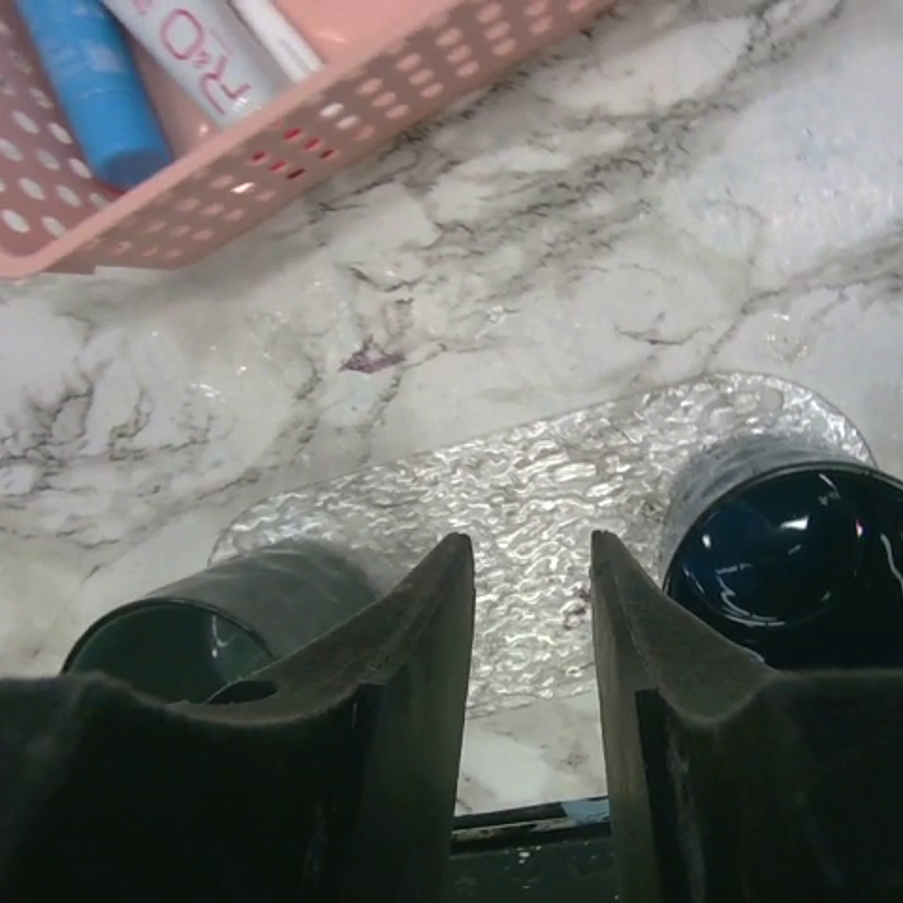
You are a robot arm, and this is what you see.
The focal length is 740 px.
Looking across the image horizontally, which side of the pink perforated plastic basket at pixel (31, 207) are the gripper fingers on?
right
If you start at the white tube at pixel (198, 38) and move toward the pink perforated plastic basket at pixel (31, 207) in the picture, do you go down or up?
down
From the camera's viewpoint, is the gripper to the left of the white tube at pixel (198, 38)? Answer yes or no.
no
